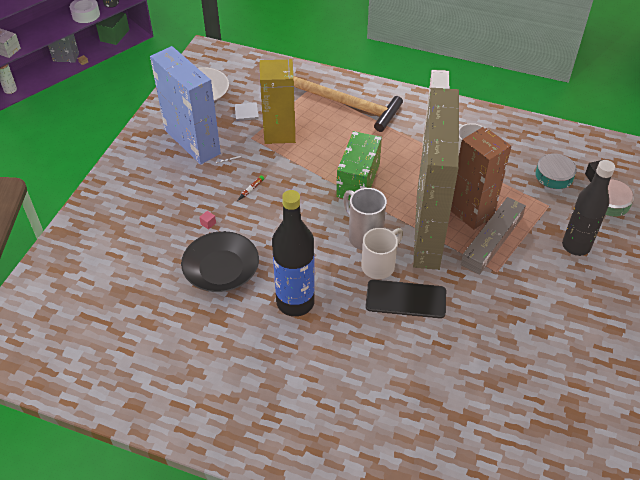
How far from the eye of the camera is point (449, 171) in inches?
55.91

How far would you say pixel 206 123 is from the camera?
5.777ft

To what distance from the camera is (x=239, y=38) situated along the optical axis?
3595mm

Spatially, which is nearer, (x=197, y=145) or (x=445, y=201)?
(x=445, y=201)

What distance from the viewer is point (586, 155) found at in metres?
1.85

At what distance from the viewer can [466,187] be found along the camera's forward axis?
164.9 centimetres

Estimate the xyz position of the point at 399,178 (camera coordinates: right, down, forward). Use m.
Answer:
(0.178, -0.138, 1.802)

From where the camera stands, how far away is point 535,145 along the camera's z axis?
1.87m

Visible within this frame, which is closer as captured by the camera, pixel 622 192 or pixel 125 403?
pixel 125 403

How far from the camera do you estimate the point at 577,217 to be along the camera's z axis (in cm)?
159.2

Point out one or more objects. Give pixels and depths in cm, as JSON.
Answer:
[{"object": "bottle", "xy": [293, 260], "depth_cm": 142.9}, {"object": "box", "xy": [479, 176], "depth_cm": 159.6}]

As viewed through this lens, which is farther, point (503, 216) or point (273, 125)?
point (273, 125)

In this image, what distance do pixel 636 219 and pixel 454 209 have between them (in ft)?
1.28

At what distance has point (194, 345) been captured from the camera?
1520 millimetres

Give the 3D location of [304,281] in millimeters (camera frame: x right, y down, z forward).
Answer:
(-29, 77, 1485)

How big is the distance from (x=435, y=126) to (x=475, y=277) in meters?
0.34

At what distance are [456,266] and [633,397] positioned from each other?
0.41m

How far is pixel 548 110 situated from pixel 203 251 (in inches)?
81.84
